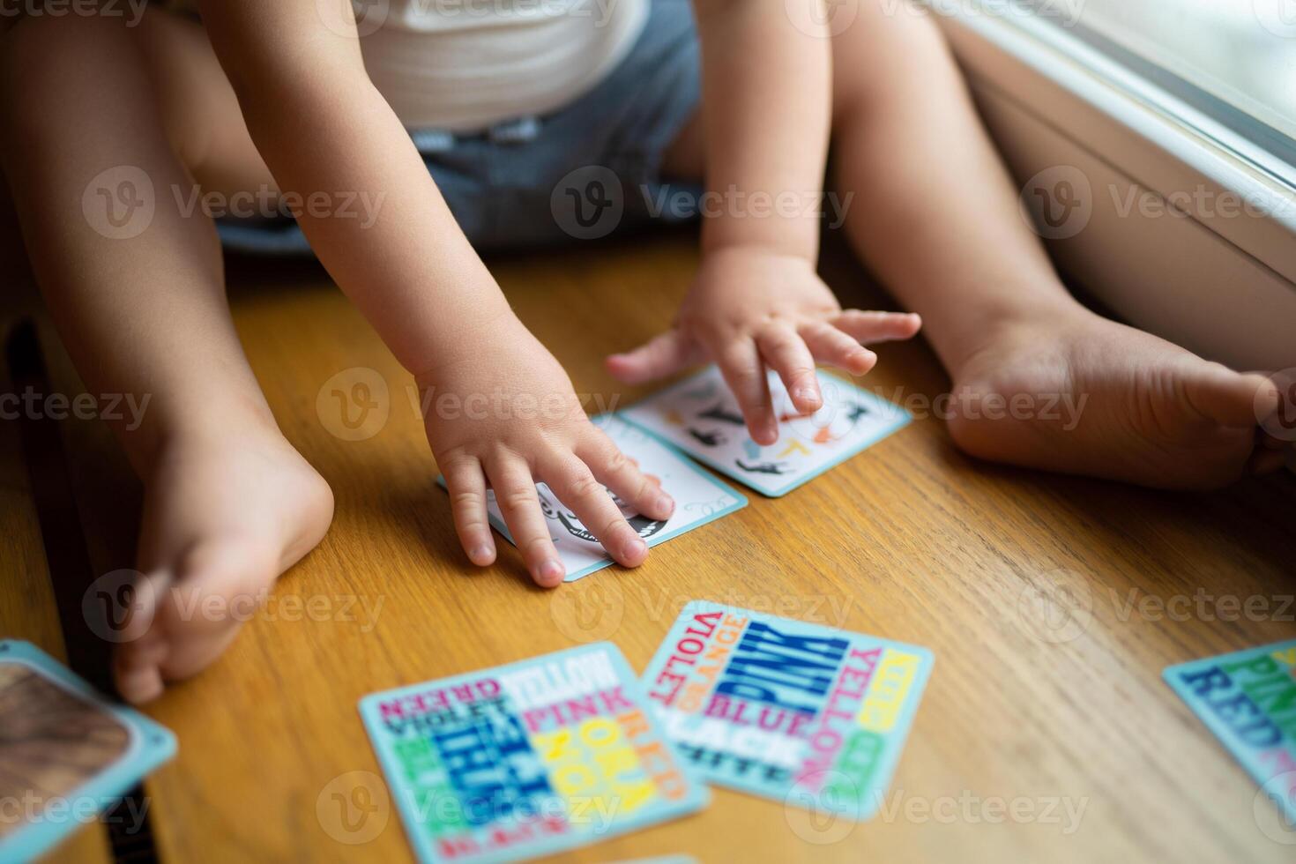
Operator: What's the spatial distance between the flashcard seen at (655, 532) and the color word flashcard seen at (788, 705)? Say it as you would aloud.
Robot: three inches
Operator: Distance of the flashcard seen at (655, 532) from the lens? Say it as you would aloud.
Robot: twenty-one inches
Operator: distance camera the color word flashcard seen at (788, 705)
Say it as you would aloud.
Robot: nineteen inches
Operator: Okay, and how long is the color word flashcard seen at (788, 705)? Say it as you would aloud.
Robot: three inches
